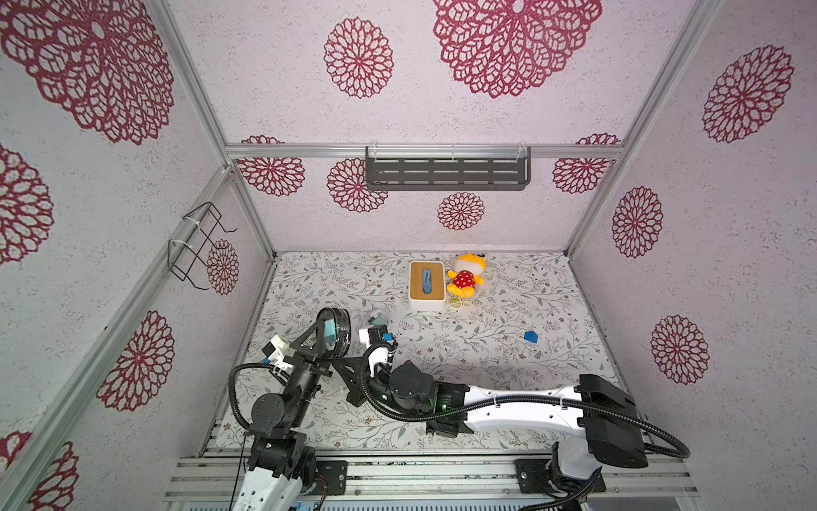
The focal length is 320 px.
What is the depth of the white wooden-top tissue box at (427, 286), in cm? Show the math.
Edge pixels: (408, 286), (446, 286)
True span ≈ 12.8 cm
Span in pixels = 446 - 408 = 38 px
Distance = focal length * true span / span in pixels = 320 * 12.8 / 38 = 107.8 cm
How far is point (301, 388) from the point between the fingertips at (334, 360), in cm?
8.1
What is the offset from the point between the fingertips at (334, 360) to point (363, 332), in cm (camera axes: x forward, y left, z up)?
-6.1, -6.8, 6.6
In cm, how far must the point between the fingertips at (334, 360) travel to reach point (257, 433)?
18.6
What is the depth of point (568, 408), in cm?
44.7
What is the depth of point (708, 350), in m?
0.720
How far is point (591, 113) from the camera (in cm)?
88.5
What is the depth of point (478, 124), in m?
0.908
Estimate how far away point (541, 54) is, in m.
0.776
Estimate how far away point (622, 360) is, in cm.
99.3
